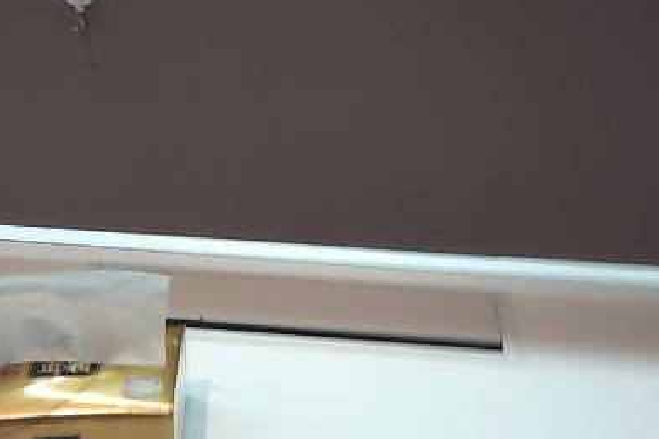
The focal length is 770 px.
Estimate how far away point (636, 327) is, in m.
0.66
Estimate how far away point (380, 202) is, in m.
0.70
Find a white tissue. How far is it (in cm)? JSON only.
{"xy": [102, 317], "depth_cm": 47.9}
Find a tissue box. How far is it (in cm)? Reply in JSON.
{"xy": [41, 429], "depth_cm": 43.8}
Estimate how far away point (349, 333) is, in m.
0.64
